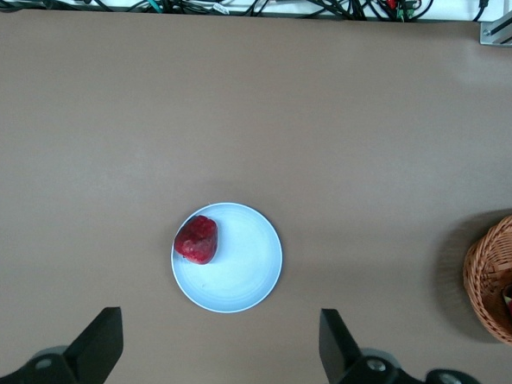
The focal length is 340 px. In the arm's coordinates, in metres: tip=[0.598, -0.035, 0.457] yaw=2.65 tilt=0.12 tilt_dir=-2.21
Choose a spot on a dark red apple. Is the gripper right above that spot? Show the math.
Dark red apple: at (196, 242)
Spot straight below the gripper: (233, 244)
Offset right in the picture ≈ -0.058 m
Offset up in the picture ≈ 0.012 m
Picture right, in the arm's axes = (cos(yaw), sin(yaw)) = (cos(2.65), sin(2.65)) = (-0.882, 0.472)
Picture up, in the arm's axes = (-sin(yaw), cos(yaw)) = (-0.472, -0.882)
Move = offset right × picture right + offset up × picture up = -0.058 × (-0.882, 0.472) + 0.012 × (-0.472, -0.882) = (0.045, -0.038) m
New position = tip + move = (0.598, -0.035) + (0.045, -0.038) = (0.643, -0.073) m
Length of the move = √(0.045² + (-0.038)²) = 0.059 m
Lined up (within 0.02 m)? 0.059 ≥ 0.02, so no
